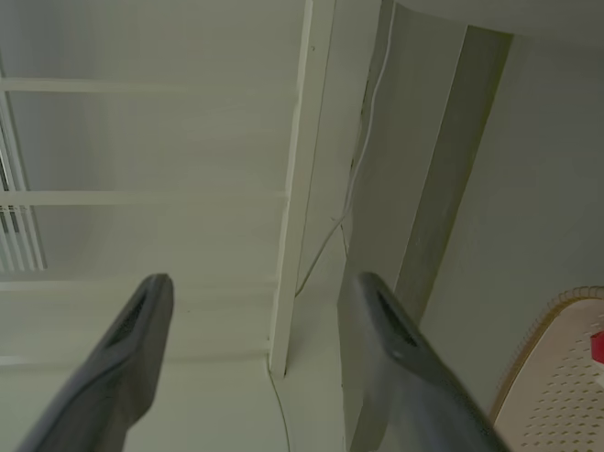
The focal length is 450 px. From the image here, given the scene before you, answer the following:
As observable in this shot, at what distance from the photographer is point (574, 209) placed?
0.553m

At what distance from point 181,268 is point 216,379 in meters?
0.274

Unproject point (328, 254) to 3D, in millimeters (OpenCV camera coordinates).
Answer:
(66, 72, 1139)

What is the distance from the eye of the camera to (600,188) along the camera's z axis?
0.519 metres

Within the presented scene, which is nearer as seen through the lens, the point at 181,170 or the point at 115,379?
the point at 115,379

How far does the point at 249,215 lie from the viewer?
3.559ft

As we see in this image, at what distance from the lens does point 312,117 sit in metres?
0.772

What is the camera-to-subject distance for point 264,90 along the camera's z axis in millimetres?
745

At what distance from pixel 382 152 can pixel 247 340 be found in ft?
1.675

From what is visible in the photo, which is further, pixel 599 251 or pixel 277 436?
pixel 277 436

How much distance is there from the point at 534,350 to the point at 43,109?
0.932 metres

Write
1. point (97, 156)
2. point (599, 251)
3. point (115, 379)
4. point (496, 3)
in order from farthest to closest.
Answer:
point (97, 156), point (599, 251), point (496, 3), point (115, 379)

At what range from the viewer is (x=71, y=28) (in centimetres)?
82.9

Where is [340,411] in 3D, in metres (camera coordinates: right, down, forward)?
(0.092, 0.441, 1.064)

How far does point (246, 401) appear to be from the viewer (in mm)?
1008

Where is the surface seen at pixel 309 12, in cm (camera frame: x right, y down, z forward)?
(1.0, -32.6, 70.5)

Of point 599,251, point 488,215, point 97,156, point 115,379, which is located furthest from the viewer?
point 97,156

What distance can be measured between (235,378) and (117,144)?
1.940ft

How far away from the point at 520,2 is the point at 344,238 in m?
0.878

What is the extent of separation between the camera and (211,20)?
0.886m

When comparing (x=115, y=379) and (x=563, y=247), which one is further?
(x=563, y=247)

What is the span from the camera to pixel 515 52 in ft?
2.119

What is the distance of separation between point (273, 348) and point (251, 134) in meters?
0.483
